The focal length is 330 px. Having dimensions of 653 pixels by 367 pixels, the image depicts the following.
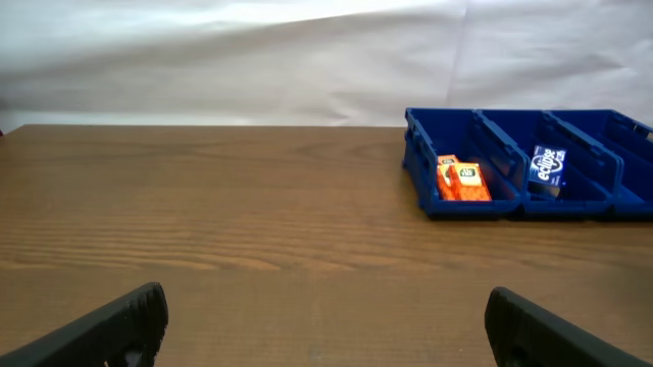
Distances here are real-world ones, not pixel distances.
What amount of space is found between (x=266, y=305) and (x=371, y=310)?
9.1cm

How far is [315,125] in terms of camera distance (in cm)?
60.0

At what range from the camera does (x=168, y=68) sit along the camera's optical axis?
542 millimetres

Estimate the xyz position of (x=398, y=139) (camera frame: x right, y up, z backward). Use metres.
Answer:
(0.135, 0.077, -0.565)

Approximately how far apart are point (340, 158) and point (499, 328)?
1.420 feet

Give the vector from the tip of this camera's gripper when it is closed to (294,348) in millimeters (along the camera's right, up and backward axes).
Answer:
(-19, -91, -157)

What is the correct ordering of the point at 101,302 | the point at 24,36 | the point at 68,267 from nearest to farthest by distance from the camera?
1. the point at 101,302
2. the point at 68,267
3. the point at 24,36

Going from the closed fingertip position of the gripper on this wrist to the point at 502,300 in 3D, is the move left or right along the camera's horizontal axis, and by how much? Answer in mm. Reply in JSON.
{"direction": "right", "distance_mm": 47}

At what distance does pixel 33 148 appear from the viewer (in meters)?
0.541

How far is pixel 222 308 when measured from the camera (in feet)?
0.934

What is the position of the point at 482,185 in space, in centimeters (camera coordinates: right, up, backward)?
(18.7, -0.1, -37.9)

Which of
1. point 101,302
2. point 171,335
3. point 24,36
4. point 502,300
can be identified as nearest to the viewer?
point 502,300

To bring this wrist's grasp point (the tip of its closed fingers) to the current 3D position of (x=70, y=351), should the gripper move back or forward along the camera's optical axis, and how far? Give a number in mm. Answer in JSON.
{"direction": "back", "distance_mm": 29}

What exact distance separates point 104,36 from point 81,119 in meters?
0.168

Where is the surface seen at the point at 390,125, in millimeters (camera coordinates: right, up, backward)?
(128, 105, -595)

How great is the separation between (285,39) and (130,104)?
0.297 metres

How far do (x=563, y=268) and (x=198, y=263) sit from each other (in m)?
0.359

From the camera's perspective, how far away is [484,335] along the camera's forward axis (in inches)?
10.28

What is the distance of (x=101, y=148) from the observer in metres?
0.540

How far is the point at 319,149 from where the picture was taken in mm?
536

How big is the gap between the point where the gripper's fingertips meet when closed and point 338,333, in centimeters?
18.8

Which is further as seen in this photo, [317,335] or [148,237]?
[148,237]

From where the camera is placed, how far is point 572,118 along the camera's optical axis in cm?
46.7

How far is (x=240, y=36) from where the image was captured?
1.688 feet

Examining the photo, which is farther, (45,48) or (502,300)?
(45,48)

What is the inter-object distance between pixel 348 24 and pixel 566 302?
44.5cm
